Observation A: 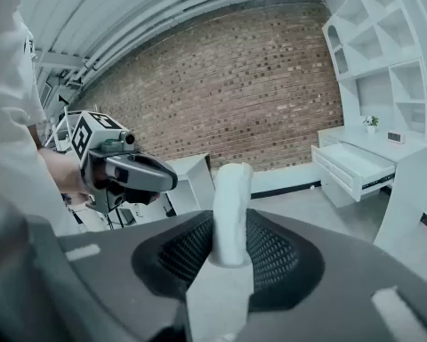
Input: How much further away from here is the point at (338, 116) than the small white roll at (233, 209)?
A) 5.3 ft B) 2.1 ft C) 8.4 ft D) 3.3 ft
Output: D
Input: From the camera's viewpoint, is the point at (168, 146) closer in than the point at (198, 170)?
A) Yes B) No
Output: B
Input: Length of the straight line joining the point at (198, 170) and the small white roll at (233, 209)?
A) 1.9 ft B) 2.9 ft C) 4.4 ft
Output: C
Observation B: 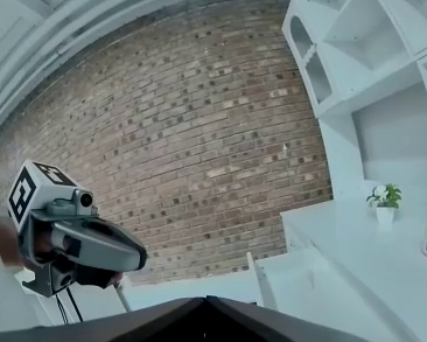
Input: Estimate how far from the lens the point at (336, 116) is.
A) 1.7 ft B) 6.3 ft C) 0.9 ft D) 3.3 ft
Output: D
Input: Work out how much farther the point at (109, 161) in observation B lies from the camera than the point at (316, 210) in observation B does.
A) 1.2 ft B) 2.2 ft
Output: A
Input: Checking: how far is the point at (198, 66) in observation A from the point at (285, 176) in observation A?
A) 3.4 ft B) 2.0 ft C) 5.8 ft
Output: C
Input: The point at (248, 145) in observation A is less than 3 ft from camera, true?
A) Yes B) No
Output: B
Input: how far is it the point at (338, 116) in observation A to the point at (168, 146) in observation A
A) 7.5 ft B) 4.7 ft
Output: A
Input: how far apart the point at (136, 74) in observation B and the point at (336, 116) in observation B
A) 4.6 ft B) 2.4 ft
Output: A
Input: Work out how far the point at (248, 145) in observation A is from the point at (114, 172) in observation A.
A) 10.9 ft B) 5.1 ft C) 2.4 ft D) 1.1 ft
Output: B
